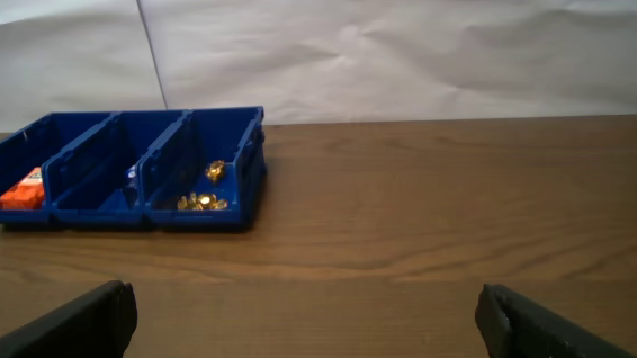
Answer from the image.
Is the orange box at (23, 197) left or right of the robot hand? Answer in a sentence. The orange box lies to the gripper's left.
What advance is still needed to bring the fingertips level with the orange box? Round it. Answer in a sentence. Only counting the approach direction, the orange box is forward of the fingertip plane by 25 centimeters.
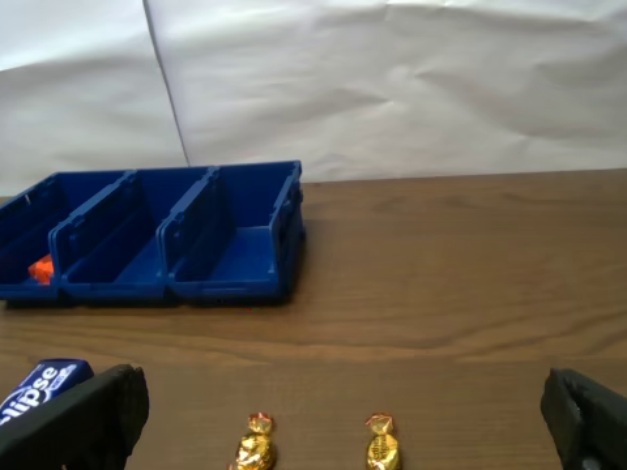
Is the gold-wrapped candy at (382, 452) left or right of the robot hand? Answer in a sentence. The gold-wrapped candy at (382, 452) lies to the gripper's right.
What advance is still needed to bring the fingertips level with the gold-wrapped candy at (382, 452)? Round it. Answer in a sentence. Only counting the approach direction, the gold-wrapped candy at (382, 452) is forward of the fingertip plane by 9 centimeters.
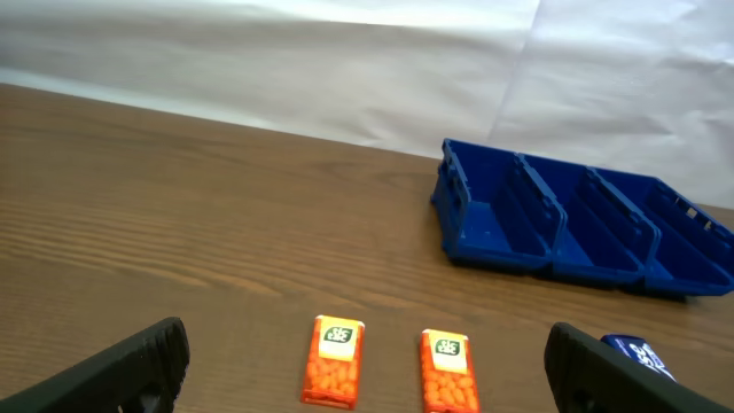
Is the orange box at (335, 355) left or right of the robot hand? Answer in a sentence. The orange box at (335, 355) lies to the gripper's left.
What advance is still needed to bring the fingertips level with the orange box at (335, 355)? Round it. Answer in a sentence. Only counting the approach direction, the orange box at (335, 355) is forward of the fingertip plane by 12 centimeters.
